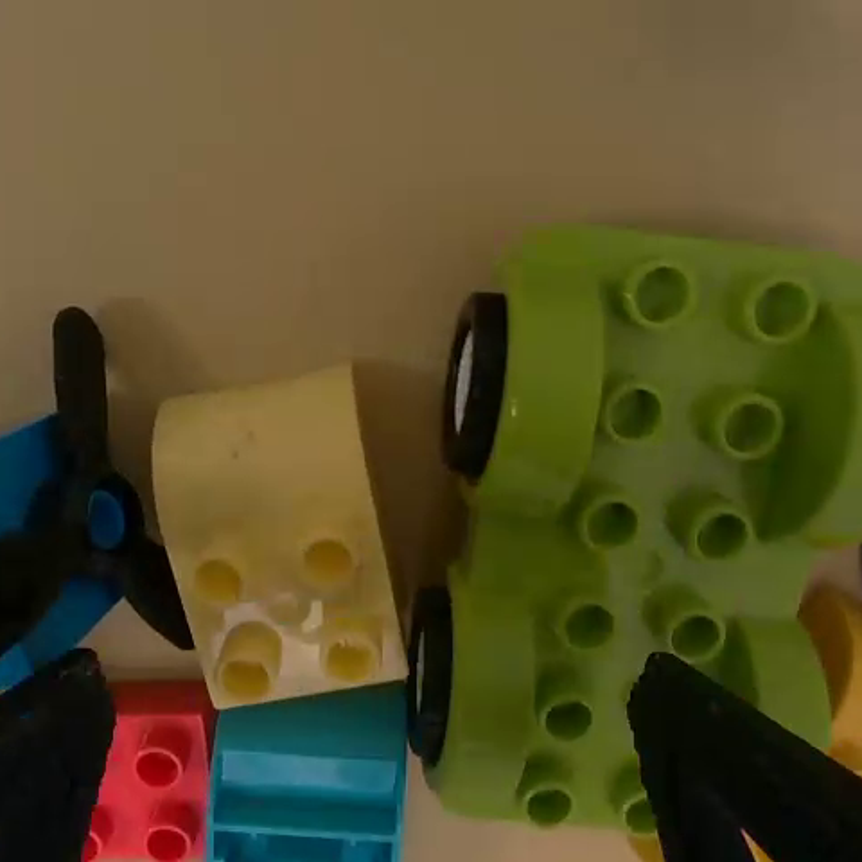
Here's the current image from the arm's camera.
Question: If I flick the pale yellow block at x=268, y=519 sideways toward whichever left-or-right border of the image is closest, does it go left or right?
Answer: Left.

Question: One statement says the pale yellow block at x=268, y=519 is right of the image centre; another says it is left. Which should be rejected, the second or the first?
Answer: The first.

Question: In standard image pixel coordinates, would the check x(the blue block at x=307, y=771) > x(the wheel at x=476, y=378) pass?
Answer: No.

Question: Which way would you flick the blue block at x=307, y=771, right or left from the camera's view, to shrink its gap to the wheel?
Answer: Right.

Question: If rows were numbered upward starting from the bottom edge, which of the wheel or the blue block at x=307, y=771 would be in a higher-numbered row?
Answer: The wheel.

